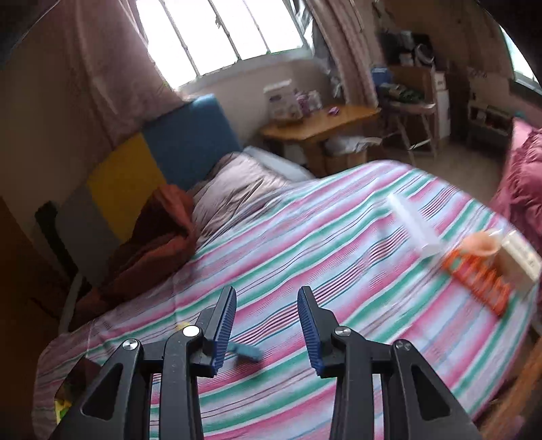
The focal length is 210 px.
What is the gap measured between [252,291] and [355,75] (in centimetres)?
145.9

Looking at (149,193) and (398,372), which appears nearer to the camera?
(398,372)

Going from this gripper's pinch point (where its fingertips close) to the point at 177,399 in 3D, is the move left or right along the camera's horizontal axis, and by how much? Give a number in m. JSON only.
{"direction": "left", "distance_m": 0.026}

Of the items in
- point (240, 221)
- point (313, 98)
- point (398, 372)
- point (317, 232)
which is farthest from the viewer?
point (313, 98)

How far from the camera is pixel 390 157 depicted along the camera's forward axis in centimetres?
125.7

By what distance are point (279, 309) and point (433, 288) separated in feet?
0.782

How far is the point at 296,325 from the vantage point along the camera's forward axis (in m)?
0.275

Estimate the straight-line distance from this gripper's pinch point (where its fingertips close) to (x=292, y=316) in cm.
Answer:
18.3

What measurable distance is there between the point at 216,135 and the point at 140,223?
0.517 meters

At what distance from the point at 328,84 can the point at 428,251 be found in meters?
1.420

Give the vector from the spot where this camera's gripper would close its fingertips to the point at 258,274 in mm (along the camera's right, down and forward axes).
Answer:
(-15, 32, 241)

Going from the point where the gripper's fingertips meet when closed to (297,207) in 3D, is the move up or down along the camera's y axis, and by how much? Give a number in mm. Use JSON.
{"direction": "up", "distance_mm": 103}

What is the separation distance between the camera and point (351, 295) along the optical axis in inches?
10.85

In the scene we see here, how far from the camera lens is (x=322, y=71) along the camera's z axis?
3.493 ft

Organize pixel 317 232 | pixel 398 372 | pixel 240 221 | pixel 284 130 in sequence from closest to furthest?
pixel 398 372, pixel 317 232, pixel 240 221, pixel 284 130

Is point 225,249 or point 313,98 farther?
point 313,98

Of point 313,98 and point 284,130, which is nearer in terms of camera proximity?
point 284,130

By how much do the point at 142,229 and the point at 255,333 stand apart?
516 millimetres

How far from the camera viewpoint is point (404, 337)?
19.8 centimetres

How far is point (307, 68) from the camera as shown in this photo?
1043 millimetres

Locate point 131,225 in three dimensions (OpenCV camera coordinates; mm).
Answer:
(-645, -52, 847)

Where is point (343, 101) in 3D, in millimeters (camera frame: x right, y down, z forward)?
(526, -925, 1134)

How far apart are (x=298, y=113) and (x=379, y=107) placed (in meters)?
0.699

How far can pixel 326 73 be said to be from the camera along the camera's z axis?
105.5cm

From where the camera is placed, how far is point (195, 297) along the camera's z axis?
379 millimetres

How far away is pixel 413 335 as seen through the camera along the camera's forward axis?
0.633 ft

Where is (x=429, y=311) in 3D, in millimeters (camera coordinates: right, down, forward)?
(219, 101, 204)
